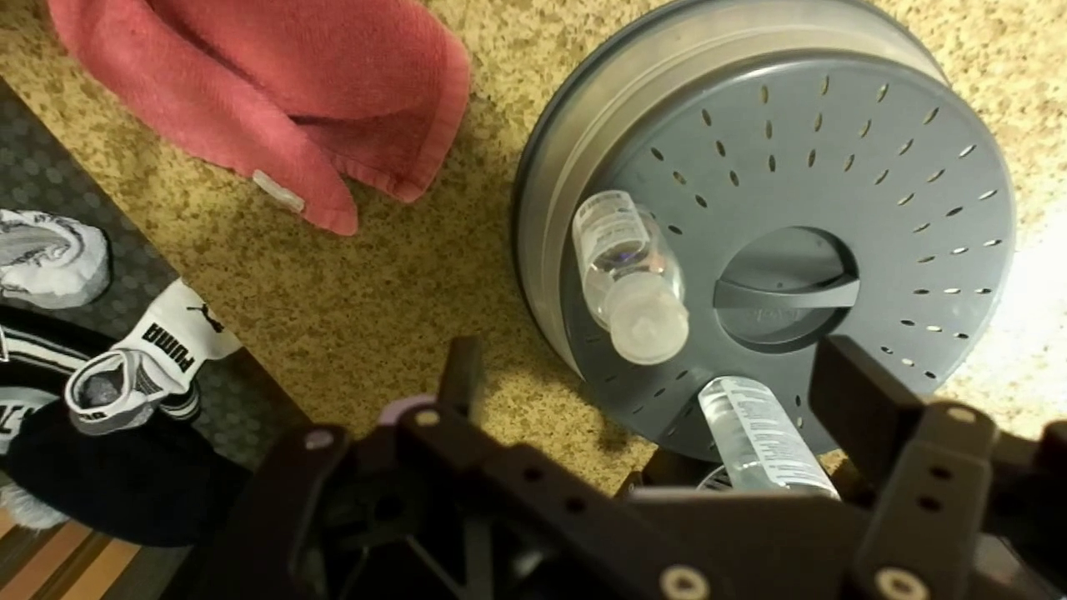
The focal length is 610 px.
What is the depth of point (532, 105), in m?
0.329
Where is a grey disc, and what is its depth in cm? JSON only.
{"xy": [813, 169], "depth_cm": 26.1}
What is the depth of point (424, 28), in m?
0.292
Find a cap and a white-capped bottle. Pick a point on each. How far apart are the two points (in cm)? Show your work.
Cap: pixel (646, 311), depth ≈ 18.6 cm
White-capped bottle: pixel (628, 263), depth ≈ 20.3 cm
Difference in the image plane ≈ 1.6 cm
Depth difference = 20.3 - 18.6 = 1.7 cm
Distance = √(difference in the image plane² + depth difference²) = √(1.6² + 1.7²) = 2.3 cm
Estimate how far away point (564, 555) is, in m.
0.078
